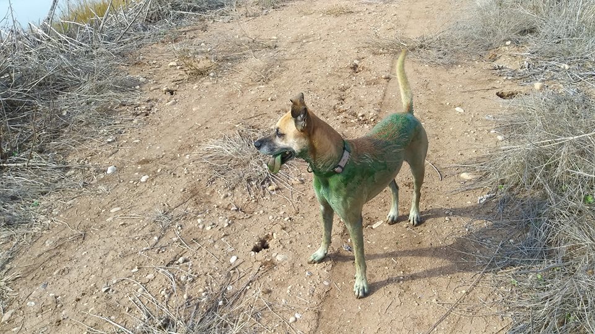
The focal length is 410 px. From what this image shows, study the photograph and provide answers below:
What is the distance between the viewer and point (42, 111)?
558 cm

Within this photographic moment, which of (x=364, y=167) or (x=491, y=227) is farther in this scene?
(x=491, y=227)

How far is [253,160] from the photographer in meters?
4.61

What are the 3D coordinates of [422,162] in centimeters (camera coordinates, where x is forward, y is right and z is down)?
(341, 104, -4)

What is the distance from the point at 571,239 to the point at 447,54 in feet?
14.2

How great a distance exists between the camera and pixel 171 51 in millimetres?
7512

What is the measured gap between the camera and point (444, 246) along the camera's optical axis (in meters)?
3.65

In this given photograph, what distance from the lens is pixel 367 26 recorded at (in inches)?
319

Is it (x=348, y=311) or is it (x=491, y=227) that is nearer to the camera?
(x=348, y=311)

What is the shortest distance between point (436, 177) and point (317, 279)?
1.90 metres

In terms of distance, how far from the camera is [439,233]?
378cm

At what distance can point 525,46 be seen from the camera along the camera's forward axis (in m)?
6.70

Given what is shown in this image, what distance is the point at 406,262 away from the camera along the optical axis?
11.5 feet

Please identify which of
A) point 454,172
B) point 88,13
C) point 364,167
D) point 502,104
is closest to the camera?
point 364,167

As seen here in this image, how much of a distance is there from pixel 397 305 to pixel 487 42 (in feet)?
18.1

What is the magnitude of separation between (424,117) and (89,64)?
5.20 m

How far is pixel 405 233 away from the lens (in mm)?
3797

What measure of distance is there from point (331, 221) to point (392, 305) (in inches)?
31.2

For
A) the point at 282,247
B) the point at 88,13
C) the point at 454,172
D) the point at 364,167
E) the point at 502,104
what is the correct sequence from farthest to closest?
the point at 88,13 > the point at 502,104 > the point at 454,172 > the point at 282,247 > the point at 364,167

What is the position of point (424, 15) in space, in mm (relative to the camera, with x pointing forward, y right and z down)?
(8383, 2586, -3091)

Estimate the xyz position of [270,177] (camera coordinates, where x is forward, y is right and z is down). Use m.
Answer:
(4.49, -0.29, 0.12)

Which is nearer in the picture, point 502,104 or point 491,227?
point 491,227

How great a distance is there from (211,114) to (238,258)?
2.71 metres
